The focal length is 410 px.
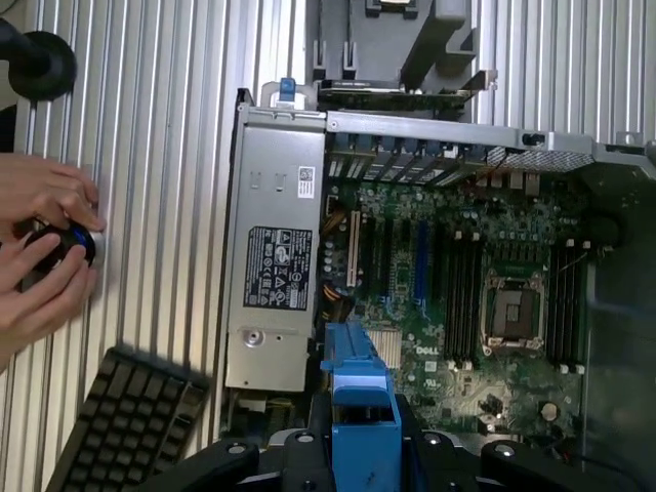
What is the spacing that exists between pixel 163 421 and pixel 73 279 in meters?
0.184

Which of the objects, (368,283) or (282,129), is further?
(368,283)

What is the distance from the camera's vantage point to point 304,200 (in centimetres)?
32.2

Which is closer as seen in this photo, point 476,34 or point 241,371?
point 241,371

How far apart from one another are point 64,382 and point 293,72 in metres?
0.461

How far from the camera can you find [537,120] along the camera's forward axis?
0.510m

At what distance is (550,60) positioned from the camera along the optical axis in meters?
0.515

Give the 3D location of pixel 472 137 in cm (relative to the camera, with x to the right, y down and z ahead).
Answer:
(11.8, -9.2, 32.7)

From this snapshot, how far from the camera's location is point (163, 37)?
48.7 centimetres

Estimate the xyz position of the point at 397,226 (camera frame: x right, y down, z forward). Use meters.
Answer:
(0.082, -0.029, 0.474)

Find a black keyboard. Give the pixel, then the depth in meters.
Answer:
(123, 420), 0.436 meters

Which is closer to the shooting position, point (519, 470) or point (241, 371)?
point (519, 470)

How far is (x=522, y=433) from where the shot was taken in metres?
0.472

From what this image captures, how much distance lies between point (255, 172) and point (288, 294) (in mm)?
100

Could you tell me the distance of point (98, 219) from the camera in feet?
1.550

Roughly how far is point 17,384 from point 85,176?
0.256 meters

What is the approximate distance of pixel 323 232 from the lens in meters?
0.405

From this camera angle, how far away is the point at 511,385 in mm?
473
